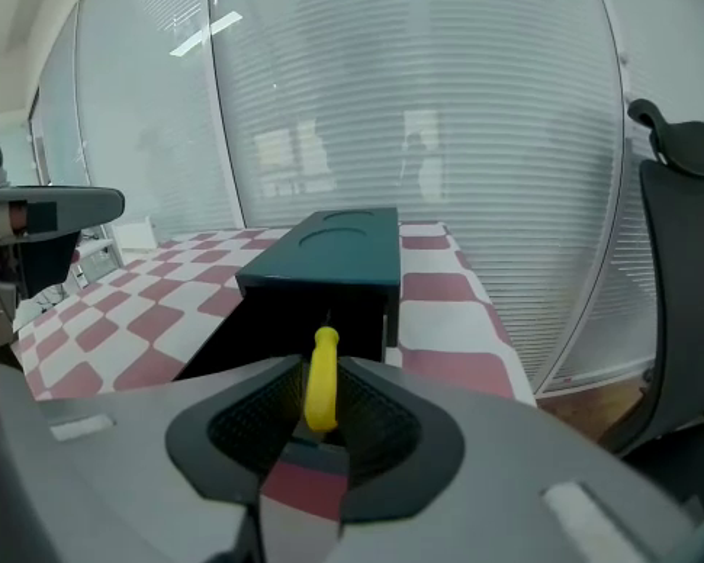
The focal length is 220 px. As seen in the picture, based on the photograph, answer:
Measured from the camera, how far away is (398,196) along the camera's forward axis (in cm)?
47.8

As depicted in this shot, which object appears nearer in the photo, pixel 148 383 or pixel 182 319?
pixel 148 383

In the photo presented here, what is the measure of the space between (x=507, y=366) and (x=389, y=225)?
0.183 m

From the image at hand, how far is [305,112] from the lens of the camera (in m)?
0.403

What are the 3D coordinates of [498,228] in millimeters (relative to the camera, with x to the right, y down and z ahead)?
(354, -118, 473)

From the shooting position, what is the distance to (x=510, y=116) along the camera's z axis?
0.337m

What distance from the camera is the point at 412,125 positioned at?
38.9 cm

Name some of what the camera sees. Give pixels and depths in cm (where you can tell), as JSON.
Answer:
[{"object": "yellow handle", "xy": [322, 382]}, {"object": "container", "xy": [327, 248], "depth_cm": 20.3}]

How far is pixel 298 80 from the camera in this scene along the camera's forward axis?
1.189 ft

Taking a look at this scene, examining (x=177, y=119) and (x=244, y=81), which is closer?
(x=244, y=81)

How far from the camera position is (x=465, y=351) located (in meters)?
0.178

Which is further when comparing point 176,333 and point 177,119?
point 177,119

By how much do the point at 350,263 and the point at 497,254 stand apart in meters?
0.488

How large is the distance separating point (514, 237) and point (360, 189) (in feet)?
1.301

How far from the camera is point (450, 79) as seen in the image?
32.1 cm

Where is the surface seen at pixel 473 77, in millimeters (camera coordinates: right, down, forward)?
(264, -400, 309)

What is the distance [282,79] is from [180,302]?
1.699 feet

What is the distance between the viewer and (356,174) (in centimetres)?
46.7
